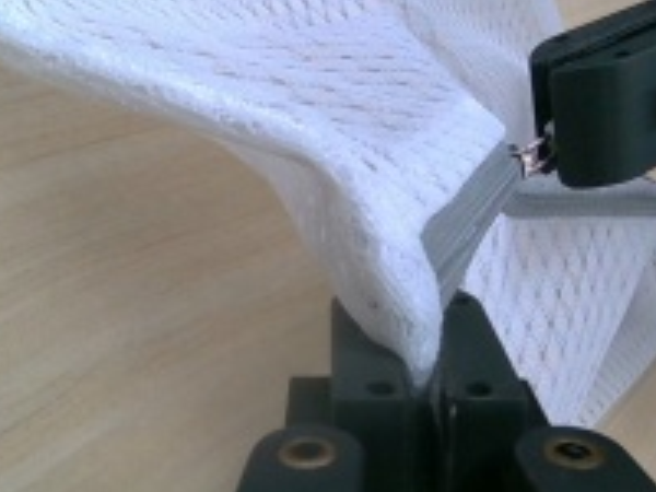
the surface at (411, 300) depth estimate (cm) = 9.1
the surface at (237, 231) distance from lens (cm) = 16.4
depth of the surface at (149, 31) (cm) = 16.4
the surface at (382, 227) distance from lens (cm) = 9.5
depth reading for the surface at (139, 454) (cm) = 12.6
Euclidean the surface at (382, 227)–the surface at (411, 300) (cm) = 1.1
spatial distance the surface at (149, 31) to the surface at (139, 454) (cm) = 9.4
